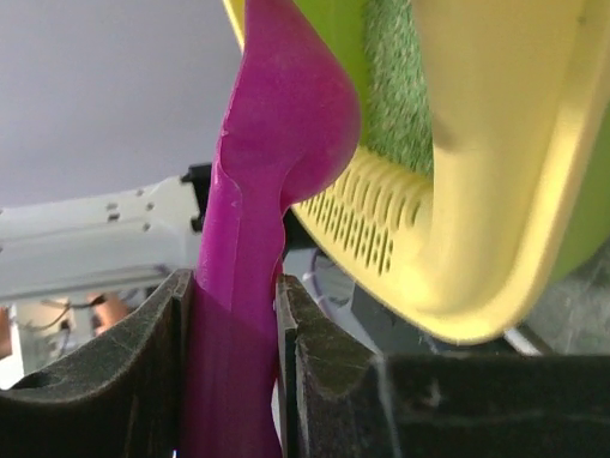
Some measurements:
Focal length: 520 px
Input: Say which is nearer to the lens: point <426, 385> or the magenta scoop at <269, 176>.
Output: point <426, 385>
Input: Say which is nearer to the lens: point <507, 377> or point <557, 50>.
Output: point <507, 377>
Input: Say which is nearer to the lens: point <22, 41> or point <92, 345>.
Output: point <92, 345>
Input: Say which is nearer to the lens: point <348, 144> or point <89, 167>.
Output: point <348, 144>
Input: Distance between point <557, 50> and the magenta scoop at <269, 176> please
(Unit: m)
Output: 0.106
